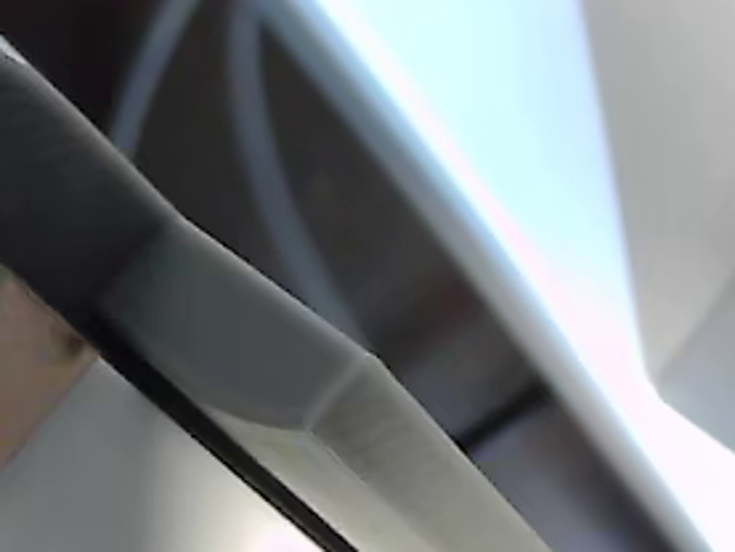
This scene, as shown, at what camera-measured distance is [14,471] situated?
0.118 m

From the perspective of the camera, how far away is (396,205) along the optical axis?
0.279 m

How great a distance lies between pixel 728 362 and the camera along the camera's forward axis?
0.329m

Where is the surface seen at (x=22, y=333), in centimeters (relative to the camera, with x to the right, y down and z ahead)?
(-2.1, 0.3, 11.2)

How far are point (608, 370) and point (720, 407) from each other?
0.022m

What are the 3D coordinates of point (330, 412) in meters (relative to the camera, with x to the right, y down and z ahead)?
(-0.002, 0.008, 0.111)

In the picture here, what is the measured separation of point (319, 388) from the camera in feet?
0.364

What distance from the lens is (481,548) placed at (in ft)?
0.416

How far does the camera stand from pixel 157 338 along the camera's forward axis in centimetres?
12.0

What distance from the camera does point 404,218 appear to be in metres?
0.281

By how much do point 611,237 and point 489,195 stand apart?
3.2cm

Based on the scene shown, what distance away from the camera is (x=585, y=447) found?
1.087ft

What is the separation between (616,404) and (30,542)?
0.221 metres

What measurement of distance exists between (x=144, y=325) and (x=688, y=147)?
0.673ft

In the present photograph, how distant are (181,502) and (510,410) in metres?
0.190

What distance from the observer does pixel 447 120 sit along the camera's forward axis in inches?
10.89

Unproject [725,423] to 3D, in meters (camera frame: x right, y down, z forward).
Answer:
(0.064, 0.026, 0.323)
